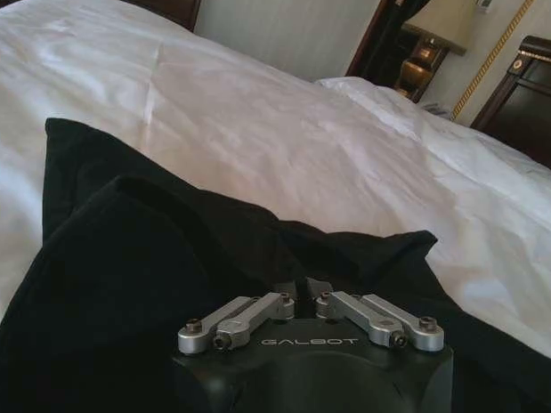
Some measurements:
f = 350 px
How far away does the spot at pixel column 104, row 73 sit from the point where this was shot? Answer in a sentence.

The camera sees the spot at pixel column 104, row 73 at a depth of 0.562 m.

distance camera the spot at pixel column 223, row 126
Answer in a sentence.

Along the camera's viewing axis, the spot at pixel column 223, row 126 is 0.571 m out.

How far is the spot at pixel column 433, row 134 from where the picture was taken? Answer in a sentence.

The camera's distance to the spot at pixel column 433, row 134 comes out to 1.152 m.

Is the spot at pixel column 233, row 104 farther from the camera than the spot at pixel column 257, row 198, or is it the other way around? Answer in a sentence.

Checking the spot at pixel column 233, row 104 against the spot at pixel column 257, row 198, the farther from the camera turns out to be the spot at pixel column 233, row 104.

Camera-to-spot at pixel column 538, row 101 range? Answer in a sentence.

From where the picture was taken, the spot at pixel column 538, row 101 is about 1.764 m away.

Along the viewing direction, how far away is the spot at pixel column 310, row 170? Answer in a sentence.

By my estimate, the spot at pixel column 310, row 170 is 0.560 m from the camera.

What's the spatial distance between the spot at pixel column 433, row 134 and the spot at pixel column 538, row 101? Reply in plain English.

Straight-line distance, the spot at pixel column 433, row 134 to the spot at pixel column 538, row 101: 1.066 m.

